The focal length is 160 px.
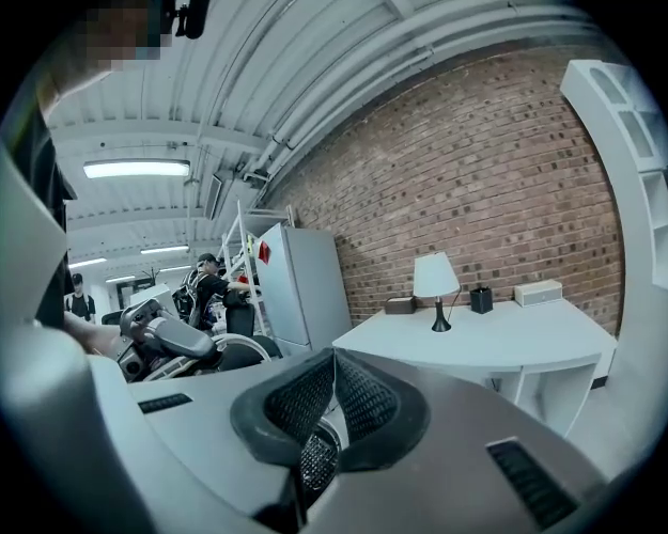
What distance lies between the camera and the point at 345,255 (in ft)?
4.919

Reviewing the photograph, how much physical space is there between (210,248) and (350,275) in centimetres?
507.9

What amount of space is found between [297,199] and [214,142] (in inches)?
46.23

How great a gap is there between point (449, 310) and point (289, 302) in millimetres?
1074

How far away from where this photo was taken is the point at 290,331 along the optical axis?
44.60 inches

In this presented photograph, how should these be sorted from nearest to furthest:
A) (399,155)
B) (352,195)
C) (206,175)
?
(399,155) < (352,195) < (206,175)

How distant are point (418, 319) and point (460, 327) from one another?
10.83 inches

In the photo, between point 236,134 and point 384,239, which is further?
point 236,134

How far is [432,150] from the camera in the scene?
87.6 centimetres

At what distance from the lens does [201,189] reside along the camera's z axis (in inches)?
84.72

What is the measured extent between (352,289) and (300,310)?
590 mm

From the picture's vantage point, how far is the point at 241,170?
6.376ft

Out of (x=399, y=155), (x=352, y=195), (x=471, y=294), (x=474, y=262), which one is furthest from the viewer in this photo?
(x=352, y=195)

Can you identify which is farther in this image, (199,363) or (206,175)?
(206,175)

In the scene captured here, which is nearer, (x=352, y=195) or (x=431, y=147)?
(x=431, y=147)

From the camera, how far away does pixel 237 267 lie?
1676 millimetres

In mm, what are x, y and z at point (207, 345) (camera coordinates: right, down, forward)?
(-139, 86, 139)

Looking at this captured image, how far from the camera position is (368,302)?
1388 millimetres

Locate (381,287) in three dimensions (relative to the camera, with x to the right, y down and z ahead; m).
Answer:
(0.388, 0.171, 1.292)

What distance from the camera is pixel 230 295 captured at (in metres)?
1.381

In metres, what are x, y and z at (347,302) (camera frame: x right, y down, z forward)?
(0.136, 0.350, 1.544)

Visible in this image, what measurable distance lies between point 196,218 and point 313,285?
3.087 m

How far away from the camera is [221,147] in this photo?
61.19 inches
